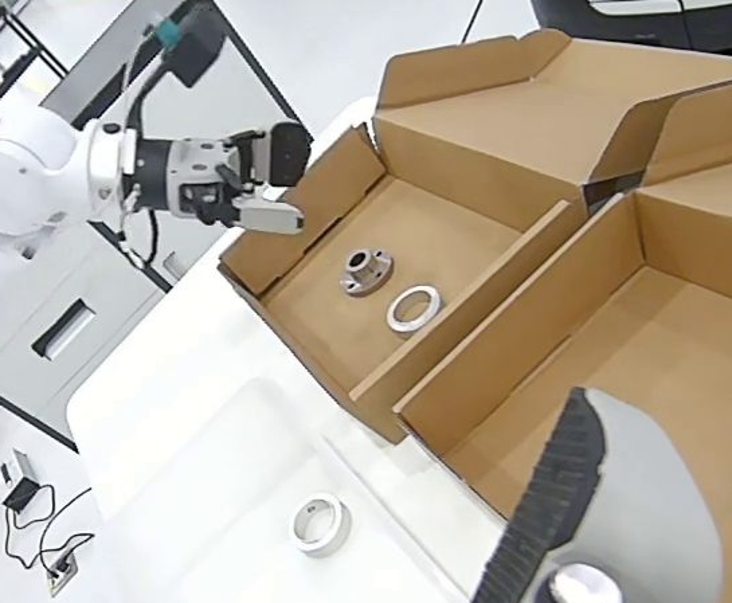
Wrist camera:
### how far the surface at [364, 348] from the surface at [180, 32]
29.3 centimeters

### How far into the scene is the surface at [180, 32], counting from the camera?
46.8 centimeters

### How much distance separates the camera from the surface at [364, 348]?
59.8 centimeters

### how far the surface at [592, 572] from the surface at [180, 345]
73.9 centimeters

